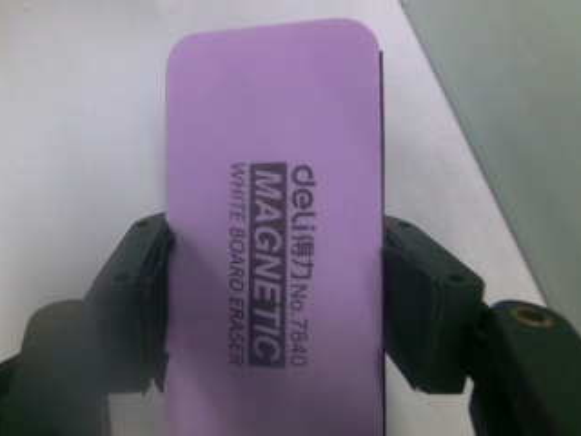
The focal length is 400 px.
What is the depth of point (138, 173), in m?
0.14
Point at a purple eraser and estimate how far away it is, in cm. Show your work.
Pixel: (275, 349)
Edge pixels: (171, 227), (380, 227)
Apparent size = 380 - 171 = 209 px
True size ~ 4.4 cm
Distance = focal length * true size / apparent size = 400 * 4.4 / 209 = 8.4 cm
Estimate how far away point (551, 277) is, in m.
0.12
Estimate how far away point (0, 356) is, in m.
0.13
